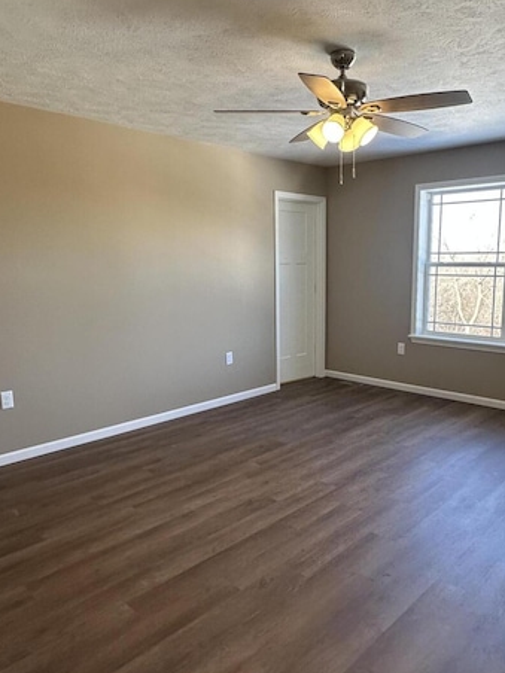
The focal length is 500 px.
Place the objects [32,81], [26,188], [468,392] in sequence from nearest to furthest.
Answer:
[32,81] < [26,188] < [468,392]

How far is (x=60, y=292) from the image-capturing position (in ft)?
12.9

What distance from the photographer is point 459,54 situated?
2581 millimetres

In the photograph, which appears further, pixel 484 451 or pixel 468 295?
pixel 468 295

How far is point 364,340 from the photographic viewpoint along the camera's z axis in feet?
18.6

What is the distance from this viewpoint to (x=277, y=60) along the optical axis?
2720 millimetres

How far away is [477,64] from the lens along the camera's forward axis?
270 cm

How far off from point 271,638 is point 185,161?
3.86m

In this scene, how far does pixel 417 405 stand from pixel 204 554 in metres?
3.02

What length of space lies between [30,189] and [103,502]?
225 cm

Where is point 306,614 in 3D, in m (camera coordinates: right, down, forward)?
(0.23, 1.14, 2.01)

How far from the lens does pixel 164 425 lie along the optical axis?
4547 mm

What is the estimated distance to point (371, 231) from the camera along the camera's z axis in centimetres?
547

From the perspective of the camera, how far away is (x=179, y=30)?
2390mm

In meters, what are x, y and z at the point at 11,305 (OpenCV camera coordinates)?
(-1.68, -0.21, 3.72)

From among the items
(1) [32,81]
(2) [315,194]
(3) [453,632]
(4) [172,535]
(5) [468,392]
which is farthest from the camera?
(2) [315,194]

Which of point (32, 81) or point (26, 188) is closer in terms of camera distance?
point (32, 81)

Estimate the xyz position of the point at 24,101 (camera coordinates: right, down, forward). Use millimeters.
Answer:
(-1515, -1588, 3558)

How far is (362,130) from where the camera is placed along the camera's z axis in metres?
2.68

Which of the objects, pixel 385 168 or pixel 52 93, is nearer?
pixel 52 93

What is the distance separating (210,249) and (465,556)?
3.45 metres

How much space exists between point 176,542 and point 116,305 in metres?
2.23

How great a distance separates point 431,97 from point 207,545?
2.44 m
